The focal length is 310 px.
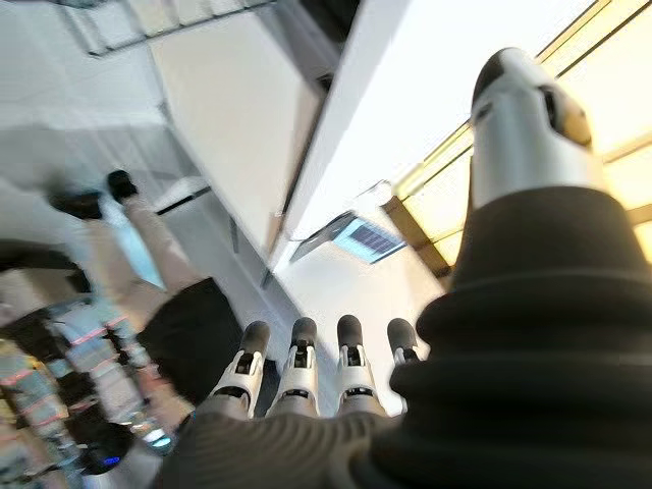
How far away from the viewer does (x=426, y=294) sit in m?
1.148

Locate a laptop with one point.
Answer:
[362,235]
